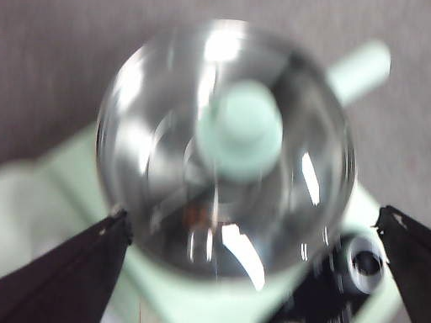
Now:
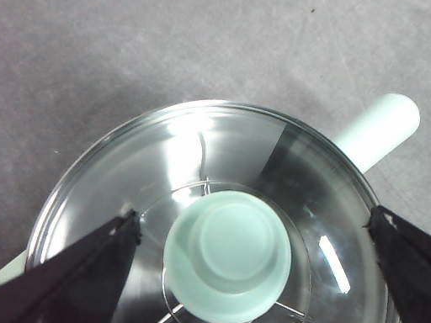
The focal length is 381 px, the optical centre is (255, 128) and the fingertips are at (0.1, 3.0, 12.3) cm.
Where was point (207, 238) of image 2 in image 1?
[230, 112]
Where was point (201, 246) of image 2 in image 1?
[226, 117]
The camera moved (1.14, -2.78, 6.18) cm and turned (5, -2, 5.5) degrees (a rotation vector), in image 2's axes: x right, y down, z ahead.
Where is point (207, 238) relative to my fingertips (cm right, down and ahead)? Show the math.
In image 1: (230, 112)
Lens distortion: small
Without the rotation = (230, 112) rotated by (-5, 2, -5.5) degrees = (243, 147)
Parallax in y = 147 − 238 = -91 px
Pixels from centre = 147 − 128 = 19 px
Depth = (focal length × move down − pixels from centre × move ahead) ÷ parallax = (381 × (-2.78) − 19 × 6.18) ÷ (-91) = (-1059.18 − 117.42) ÷ (-91) = -1176.6 ÷ (-91) = 12.9 cm
Right of the camera = (x − centre x) × depth ÷ focal length = (207 − 255) × 12.9 ÷ 381 = -1.6 cm
Down from the camera = (y − centre y) × depth ÷ focal length = (238 − 128) × 12.9 ÷ 381 = 3.7 cm
From the fingertips = (right, down, depth) − fingertips = (-1.6, 3.7, 12.9) − (0.1, 3.0, 12.3) = (-1.7, 0.7, 0.6) cm
Is that point where the fingertips would close? yes
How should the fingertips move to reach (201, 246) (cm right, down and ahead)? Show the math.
In image 1: (226, 117)
Lens distortion: small
Without the rotation = (226, 117) rotated by (-5, 2, -5.5) degrees = (240, 152)
Parallax in y = 152 − 246 = -94 px
Pixels from centre = 152 − 128 = 24 px
Depth = (focal length × move down − pixels from centre × move ahead) ÷ parallax = (381 × (-2.78) − 24 × 6.18) ÷ (-94) = (-1059.18 − 148.32) ÷ (-94) = -1207.5 ÷ (-94) = 12.8 cm
Right of the camera = (x − centre x) × depth ÷ focal length = (201 − 255) × 12.8 ÷ 381 = -1.8 cm
Down from the camera = (y − centre y) × depth ÷ focal length = (246 − 128) × 12.8 ÷ 381 = 4.0 cm
From the fingertips = (right, down, depth) − fingertips = (-1.8, 4.0, 12.8) − (0.1, 3.0, 12.3) = (-1.9, 1.0, 0.5) cm
Is that point where the fingertips would close? maybe
